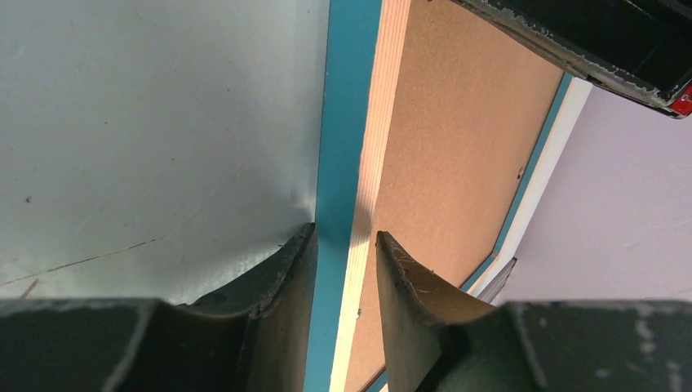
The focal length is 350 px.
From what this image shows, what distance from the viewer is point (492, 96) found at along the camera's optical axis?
9.88 inches

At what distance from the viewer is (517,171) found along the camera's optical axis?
41.0 cm

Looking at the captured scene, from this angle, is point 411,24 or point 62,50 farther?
point 411,24

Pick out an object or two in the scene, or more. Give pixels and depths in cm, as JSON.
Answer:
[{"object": "rail", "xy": [347, 123], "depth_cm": 12.3}]

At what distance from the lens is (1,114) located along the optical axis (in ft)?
0.210

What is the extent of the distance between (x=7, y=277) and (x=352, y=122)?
99 mm

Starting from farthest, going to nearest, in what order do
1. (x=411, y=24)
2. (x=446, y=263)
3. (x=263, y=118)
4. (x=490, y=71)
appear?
(x=446, y=263)
(x=490, y=71)
(x=411, y=24)
(x=263, y=118)

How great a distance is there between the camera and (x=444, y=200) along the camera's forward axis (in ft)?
0.850

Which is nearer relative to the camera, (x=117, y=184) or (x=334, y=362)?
(x=117, y=184)

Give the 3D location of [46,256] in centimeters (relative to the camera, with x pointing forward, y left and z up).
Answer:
(7.9, 6.9, -1.3)

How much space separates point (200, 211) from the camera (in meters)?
0.105

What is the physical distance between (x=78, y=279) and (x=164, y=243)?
0.070 feet

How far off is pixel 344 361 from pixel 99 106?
0.577 ft

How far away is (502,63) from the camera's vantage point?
237mm

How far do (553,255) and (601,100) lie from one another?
320 millimetres

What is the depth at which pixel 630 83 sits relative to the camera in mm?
116

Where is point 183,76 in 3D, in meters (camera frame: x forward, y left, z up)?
(0.085, 0.040, 0.030)

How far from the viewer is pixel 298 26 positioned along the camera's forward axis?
0.340ft
